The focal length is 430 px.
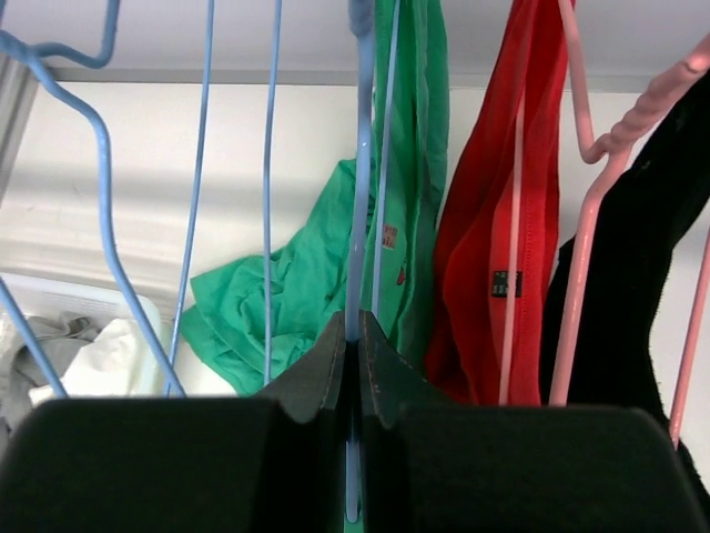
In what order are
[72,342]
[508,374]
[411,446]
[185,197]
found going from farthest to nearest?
[185,197]
[72,342]
[508,374]
[411,446]

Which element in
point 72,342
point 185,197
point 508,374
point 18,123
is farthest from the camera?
point 18,123

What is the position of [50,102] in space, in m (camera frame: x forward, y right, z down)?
(0.681, -0.486, -0.269)

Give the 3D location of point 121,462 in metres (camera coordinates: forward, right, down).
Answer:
(0.031, -0.017, 0.014)

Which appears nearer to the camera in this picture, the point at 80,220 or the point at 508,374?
the point at 508,374

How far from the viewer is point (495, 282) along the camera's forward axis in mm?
237

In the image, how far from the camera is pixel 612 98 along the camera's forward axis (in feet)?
1.760

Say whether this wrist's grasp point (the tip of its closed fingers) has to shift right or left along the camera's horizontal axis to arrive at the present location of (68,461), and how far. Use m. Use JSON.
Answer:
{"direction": "left", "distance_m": 0.020}

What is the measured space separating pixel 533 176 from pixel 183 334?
46.7 centimetres

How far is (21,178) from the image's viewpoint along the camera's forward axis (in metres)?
0.659

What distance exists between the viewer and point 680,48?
1.633 feet

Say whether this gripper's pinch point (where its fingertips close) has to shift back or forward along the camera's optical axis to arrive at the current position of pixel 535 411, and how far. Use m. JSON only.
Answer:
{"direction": "back", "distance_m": 0.116}

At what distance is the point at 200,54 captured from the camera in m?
0.619

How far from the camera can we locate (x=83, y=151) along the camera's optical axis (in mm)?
650

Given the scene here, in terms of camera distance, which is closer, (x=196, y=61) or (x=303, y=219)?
(x=303, y=219)

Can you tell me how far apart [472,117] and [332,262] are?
267 mm

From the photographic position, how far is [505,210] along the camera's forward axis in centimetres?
24.2

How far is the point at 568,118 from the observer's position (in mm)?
537

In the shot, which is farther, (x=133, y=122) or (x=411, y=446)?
(x=133, y=122)

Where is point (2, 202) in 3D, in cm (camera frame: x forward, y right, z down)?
(65.5, -54.1, -10.6)

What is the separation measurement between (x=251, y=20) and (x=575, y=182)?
17.67 inches

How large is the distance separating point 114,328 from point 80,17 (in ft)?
1.379

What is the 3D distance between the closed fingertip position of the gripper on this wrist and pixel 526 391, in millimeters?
109

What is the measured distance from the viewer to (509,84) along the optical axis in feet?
0.798

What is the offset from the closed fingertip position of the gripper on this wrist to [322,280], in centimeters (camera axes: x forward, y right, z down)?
(35.6, -3.8, -0.8)

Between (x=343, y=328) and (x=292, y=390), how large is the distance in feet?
0.143

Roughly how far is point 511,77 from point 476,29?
0.333 meters
